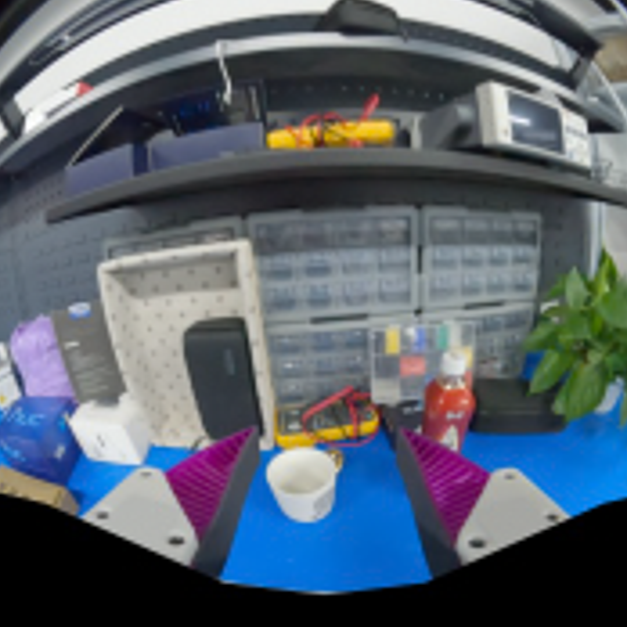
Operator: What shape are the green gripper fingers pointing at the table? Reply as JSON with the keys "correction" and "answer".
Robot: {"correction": "The ridged inner parts of the gripper fingers are purple, not green.", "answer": "They are wedge-shaped, narrowing to a tip."}
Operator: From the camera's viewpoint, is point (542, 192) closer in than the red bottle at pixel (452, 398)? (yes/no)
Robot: no
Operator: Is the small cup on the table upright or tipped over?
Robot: Upright
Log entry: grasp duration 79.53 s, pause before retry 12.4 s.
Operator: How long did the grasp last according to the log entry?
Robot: The grasp lasted 79.53 s.
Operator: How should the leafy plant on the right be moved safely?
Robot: Hold it by its container rather than by the leaves or stems, and keep it level.
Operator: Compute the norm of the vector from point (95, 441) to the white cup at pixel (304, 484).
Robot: I'd say 15.6 in.
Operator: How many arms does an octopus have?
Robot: An octopus has eight arms.
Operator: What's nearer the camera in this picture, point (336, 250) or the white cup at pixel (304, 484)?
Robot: Going with the white cup at pixel (304, 484).
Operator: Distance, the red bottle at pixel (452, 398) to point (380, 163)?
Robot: I'd say 11.1 in.
